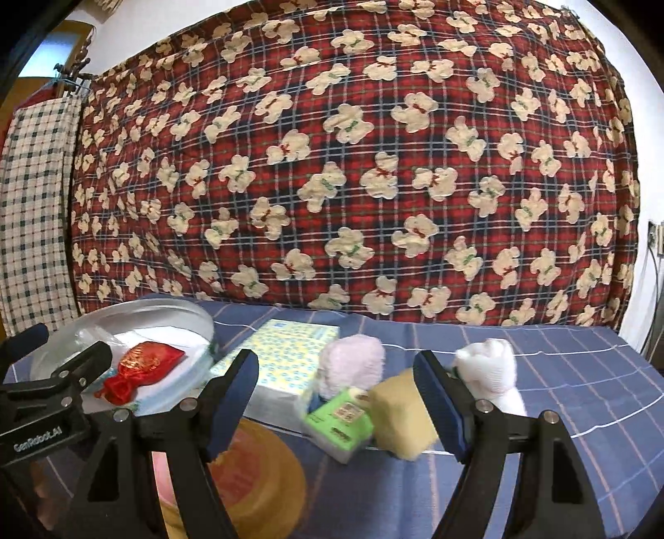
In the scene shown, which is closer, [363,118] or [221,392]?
[221,392]

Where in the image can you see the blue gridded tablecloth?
(560,373)

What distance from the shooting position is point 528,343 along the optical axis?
342 mm

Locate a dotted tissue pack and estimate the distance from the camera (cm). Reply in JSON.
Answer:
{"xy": [286, 361], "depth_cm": 22.5}

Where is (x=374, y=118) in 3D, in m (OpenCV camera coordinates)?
(0.063, -0.266, 0.339)

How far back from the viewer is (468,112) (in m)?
0.313

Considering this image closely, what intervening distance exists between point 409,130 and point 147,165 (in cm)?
56.6

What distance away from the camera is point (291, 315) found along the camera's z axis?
0.455 m

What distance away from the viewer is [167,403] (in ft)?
0.493

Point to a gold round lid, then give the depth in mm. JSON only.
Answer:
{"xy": [257, 469], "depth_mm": 113}

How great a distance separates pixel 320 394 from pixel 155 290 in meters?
0.588

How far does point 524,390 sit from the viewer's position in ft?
0.767

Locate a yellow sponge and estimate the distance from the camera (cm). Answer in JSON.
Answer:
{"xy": [401, 411], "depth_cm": 16.3}

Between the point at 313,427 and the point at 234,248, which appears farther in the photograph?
the point at 234,248

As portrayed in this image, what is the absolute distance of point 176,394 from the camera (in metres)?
0.160

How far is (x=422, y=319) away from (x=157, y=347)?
431 millimetres

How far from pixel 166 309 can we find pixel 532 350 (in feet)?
1.937

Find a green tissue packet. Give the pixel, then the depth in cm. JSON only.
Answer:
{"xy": [338, 423], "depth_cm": 18.6}

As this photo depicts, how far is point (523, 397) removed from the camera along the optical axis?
0.733 ft

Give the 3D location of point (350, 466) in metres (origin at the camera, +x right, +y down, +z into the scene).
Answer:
(0.012, 0.145, 0.167)

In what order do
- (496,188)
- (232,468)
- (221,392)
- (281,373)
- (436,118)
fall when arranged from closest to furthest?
(221,392) → (232,468) → (281,373) → (436,118) → (496,188)

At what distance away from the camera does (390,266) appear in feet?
1.386
